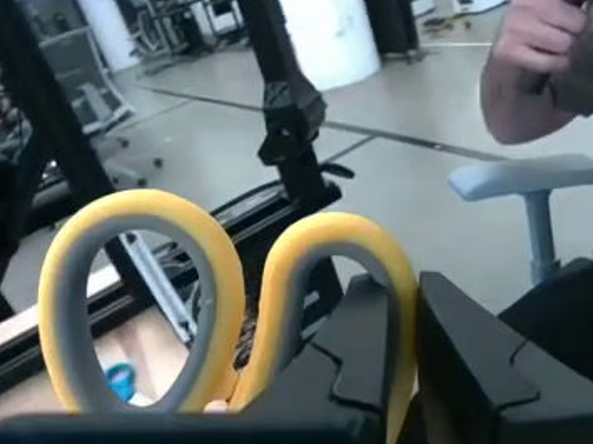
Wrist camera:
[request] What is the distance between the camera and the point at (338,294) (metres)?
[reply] 0.767 metres.
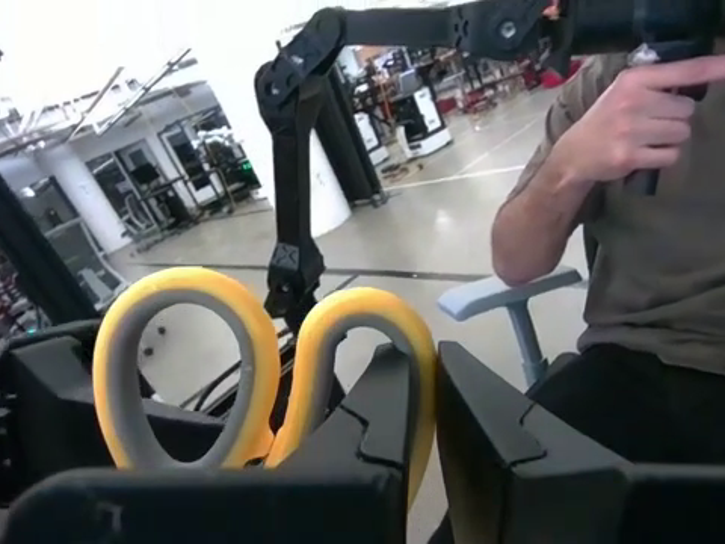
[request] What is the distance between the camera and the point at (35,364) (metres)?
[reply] 0.156 metres.
